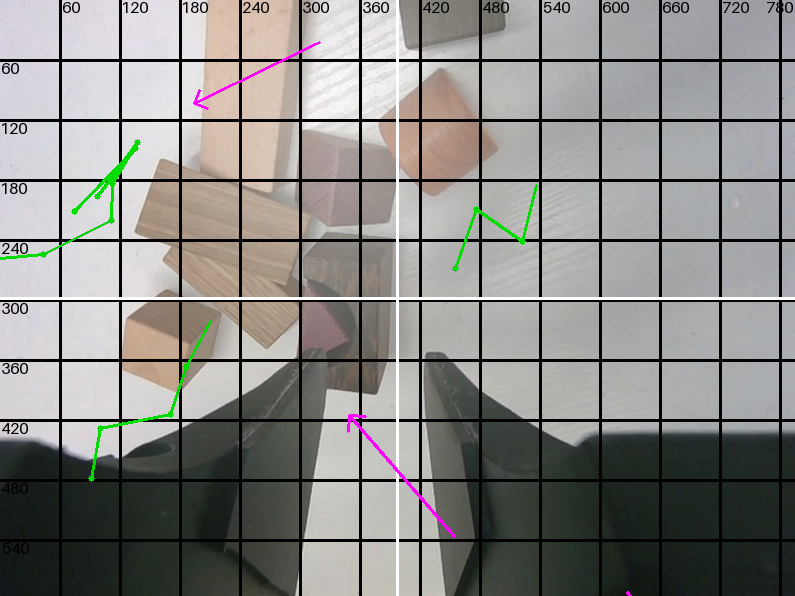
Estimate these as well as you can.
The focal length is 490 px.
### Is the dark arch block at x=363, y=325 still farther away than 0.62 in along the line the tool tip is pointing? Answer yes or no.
yes

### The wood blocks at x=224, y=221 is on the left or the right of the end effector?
left

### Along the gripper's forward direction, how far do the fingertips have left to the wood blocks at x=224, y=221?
about 2.3 in

